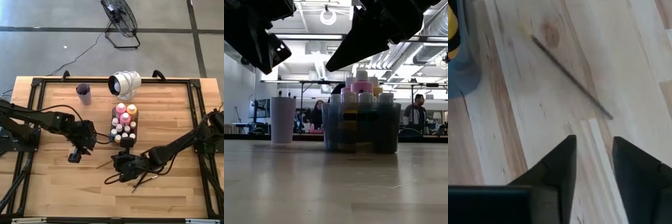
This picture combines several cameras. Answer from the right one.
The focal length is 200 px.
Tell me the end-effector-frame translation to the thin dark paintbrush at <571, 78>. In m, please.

The move is 0.018 metres to the left, 0.013 metres up and 0.139 metres forward.

